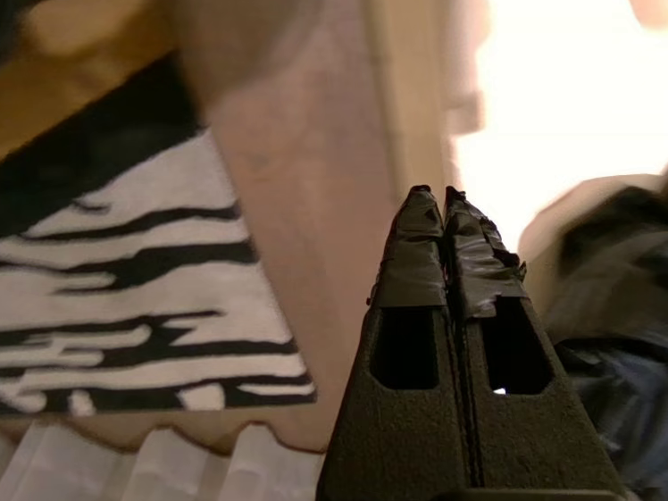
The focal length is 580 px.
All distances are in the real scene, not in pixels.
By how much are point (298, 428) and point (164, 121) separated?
0.601 meters

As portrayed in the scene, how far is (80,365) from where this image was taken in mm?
953

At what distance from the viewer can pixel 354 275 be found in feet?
2.511

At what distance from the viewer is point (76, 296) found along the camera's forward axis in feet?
2.769

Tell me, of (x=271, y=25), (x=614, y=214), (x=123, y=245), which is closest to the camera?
(x=614, y=214)

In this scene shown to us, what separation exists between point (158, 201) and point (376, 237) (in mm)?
269

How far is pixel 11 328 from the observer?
90.8cm

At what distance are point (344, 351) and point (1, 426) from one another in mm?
671

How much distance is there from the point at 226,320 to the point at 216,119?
325 mm

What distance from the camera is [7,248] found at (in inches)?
31.39

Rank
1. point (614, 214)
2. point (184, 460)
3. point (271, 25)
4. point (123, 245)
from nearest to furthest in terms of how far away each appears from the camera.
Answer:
point (614, 214) → point (271, 25) → point (123, 245) → point (184, 460)

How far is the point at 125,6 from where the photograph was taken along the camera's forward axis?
564 mm

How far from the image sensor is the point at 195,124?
640 millimetres

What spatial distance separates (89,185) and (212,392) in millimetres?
415

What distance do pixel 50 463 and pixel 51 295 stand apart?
36.7 cm

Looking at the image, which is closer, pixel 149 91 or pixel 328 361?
pixel 149 91

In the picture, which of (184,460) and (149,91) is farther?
(184,460)

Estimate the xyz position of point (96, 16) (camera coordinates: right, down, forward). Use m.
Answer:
(-0.229, -0.228, 0.575)

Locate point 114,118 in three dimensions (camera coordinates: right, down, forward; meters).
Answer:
(-0.238, -0.145, 0.648)

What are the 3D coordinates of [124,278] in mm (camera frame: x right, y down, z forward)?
(-283, 38, 812)

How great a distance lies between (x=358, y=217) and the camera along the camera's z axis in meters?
0.697

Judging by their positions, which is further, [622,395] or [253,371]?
[253,371]

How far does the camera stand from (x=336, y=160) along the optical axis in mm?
650
